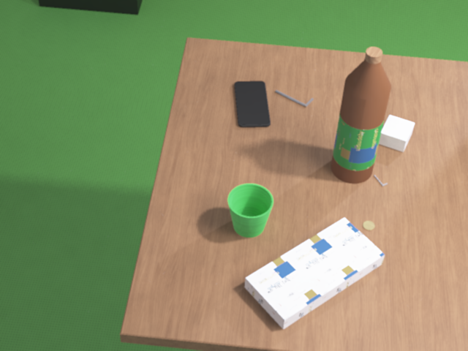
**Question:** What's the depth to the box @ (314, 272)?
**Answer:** 1.53 m.

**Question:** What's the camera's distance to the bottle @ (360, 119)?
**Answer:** 1.60 m.

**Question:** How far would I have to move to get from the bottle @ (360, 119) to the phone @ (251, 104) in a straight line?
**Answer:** 0.35 m.

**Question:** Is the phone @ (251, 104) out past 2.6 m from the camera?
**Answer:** No.

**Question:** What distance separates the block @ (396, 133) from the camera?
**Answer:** 1.78 m.

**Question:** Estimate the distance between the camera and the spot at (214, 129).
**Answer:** 1.83 m.

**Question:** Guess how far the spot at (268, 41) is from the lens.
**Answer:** 3.52 m.

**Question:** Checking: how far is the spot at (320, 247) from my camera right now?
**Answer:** 1.57 m.

